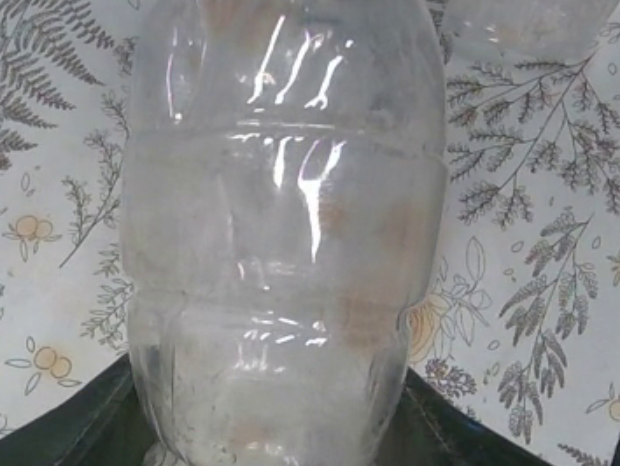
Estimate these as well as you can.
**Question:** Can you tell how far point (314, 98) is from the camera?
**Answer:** 9.7 centimeters

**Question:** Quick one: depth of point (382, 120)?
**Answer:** 9.9 centimeters

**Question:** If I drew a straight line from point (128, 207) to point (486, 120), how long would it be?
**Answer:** 26.2 centimeters

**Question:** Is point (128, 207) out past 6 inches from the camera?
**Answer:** no

